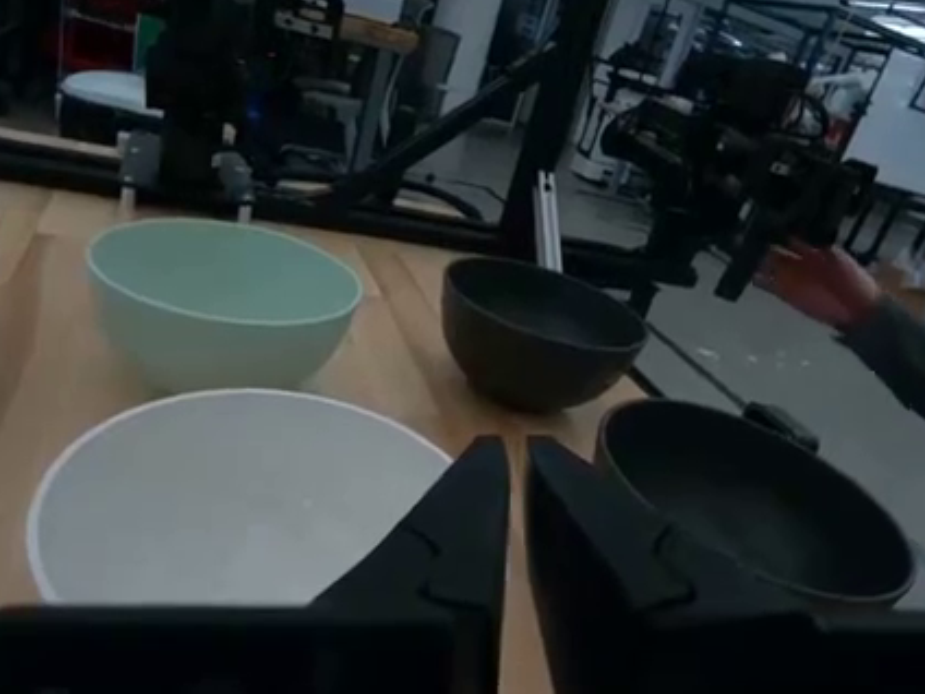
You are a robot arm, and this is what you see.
**The pale mint bowl at column 225, row 300 is the target. Does the white bowl at column 225, row 496 need to go farther from the camera or closer to it to reach it? Answer with one word.**
farther

**To bring the white bowl at column 225, row 496 to the black bowl at column 511, row 332, should the robot move it toward the left or the right side of the image?**
right

**Which lateral direction increases the gripper's distance from the pale mint bowl at column 225, row 300?**
right

**Which vertical direction in the frame gets the pale mint bowl at column 225, row 300 over to the white bowl at column 225, row 496?**
down

**Does moving the white bowl at column 225, row 496 to where the black bowl at column 511, row 332 is mean moving it farther from the camera or closer to the camera?**
farther

